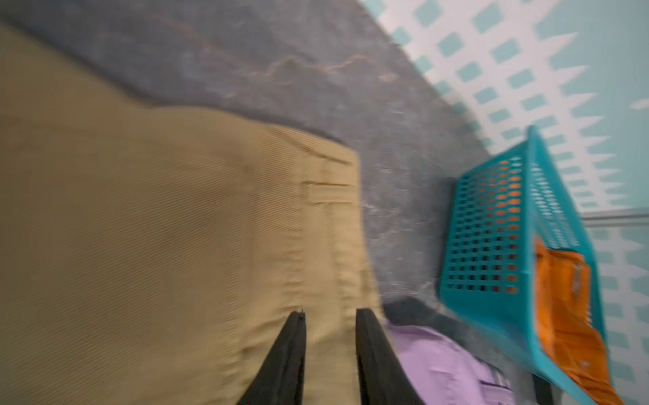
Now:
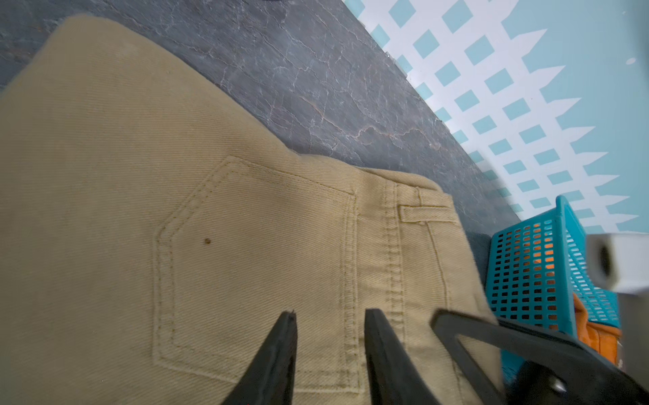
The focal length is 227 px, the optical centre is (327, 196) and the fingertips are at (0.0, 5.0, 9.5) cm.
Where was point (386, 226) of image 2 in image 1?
[291, 205]
